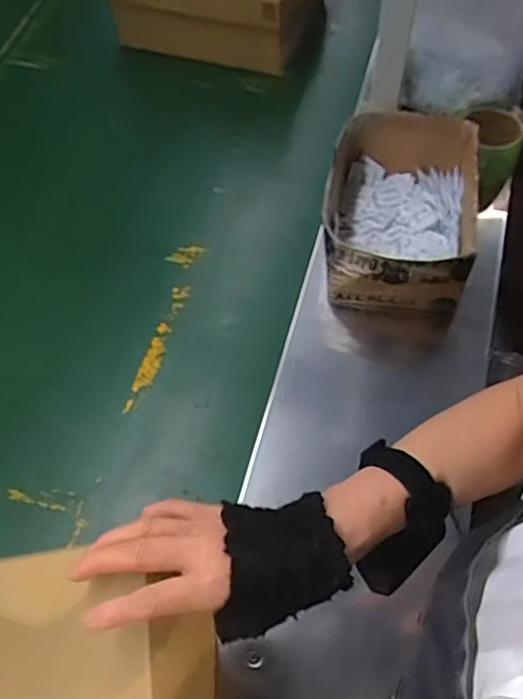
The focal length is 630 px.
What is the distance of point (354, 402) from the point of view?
2.967 ft

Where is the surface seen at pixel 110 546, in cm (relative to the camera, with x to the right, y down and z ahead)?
(-8.9, 11.6, 35.5)

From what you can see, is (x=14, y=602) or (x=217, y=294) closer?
(x=14, y=602)

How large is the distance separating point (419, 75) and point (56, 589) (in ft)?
2.692

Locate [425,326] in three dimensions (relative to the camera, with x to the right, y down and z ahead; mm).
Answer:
(204, -25, 799)

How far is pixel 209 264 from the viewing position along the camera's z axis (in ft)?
2.919

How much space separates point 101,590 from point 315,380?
579 millimetres

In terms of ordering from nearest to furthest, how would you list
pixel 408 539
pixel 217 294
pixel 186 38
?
pixel 408 539
pixel 217 294
pixel 186 38

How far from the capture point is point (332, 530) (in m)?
0.361

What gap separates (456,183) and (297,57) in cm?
41.4

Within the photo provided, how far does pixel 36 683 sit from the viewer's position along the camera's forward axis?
1.159ft

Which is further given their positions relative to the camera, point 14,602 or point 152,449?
point 152,449

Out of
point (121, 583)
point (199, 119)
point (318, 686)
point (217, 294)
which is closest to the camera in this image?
point (121, 583)

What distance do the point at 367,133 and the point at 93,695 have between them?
29.63 inches

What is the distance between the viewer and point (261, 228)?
0.950m

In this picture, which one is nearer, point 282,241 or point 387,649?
point 387,649

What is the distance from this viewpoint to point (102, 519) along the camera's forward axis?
0.670 metres

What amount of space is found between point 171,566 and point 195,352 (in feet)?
1.582

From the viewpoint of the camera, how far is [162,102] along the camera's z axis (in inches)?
47.93

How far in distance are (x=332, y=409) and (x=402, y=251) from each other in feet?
0.804

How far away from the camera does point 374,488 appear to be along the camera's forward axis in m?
0.390

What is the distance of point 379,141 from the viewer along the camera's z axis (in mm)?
885

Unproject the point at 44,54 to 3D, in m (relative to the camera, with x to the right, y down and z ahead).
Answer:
(-0.361, -0.478, 1.157)
